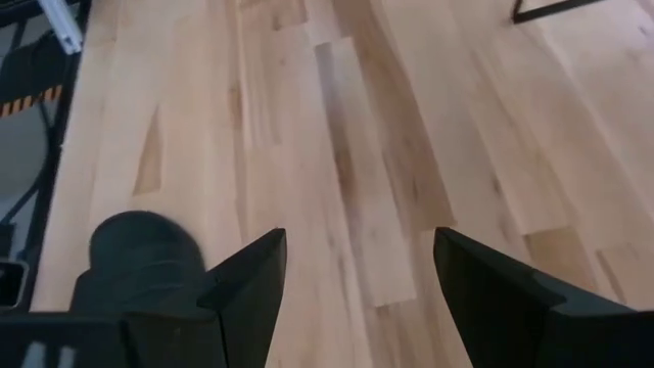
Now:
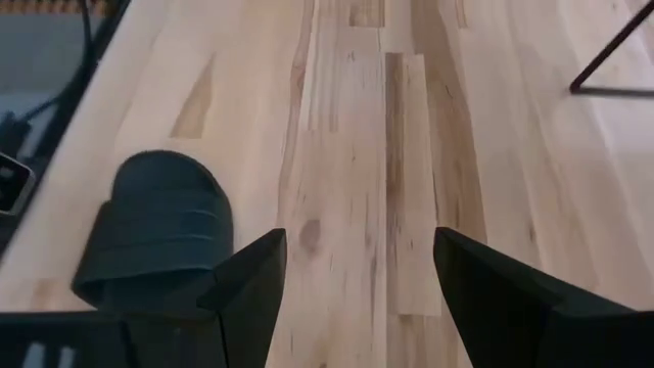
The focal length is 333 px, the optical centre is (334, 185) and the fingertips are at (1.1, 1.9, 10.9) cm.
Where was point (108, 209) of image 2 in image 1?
[87, 276]
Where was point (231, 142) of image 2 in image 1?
[187, 184]
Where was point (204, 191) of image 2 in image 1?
[166, 241]
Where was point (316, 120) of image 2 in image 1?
[259, 136]
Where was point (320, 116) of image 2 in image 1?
[262, 131]
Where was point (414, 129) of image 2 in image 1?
[355, 115]
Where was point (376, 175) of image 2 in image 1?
[326, 172]
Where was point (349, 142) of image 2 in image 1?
[295, 148]
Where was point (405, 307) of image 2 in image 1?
[379, 299]
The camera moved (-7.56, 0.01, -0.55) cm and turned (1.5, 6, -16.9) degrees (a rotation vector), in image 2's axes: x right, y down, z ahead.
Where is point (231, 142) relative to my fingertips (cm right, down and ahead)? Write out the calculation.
Match in image 1: (187, 184)
Lens distortion: small
Without the rotation = (187, 184) rotated by (-1.5, -6, 16.9) degrees = (150, 143)
Parallax in x = 150 - 231 = -81 px
Pixels from centre = 150 - 334 = -184 px
Depth = (focal length * move right - pixels from centre * move ahead) / parallax = (333 * (-7.56) - (-184) * (-0.55)) / (-81) = (-2517.48 - 101.2) / (-81) = -2618.68 / (-81) = 32.3 cm
Right of the camera = (x - centre x) * depth / focal length = (231 - 334) * 32.3 / 333 = -10.0 cm
Down from the camera = (y - centre y) * depth / focal length = (142 - 185) * 32.3 / 333 = -4.2 cm
Offset = (right, down, depth) - fingertips = (-10.0, -4.2, 32.3) - (1.1, 1.9, 10.9) = (-11.1, -6.1, 21.4) cm
Would closing now pinch that exact spot? no
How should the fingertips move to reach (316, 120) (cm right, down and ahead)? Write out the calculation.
Match in image 1: (259, 136)
Lens distortion: small
Without the rotation = (259, 136) rotated by (-1.5, -6, 16.9) degrees = (239, 118)
Parallax in x = 239 - 316 = -77 px
Pixels from centre = 239 - 334 = -95 px
Depth = (focal length * move right - pixels from centre * move ahead) / parallax = (333 * (-7.56) - (-95) * (-0.55)) / (-77) = (-2517.48 - 52.25) / (-77) = -2569.73 / (-77) = 33.4 cm
Right of the camera = (x - centre x) * depth / focal length = (316 - 334) * 33.4 / 333 = -1.8 cm
Down from the camera = (y - centre y) * depth / focal length = (120 - 185) * 33.4 / 333 = -6.5 cm
Offset = (right, down, depth) - fingertips = (-1.8, -6.5, 33.4) - (1.1, 1.9, 10.9) = (-2.9, -8.4, 22.5) cm
Would closing now pinch that exact spot? no
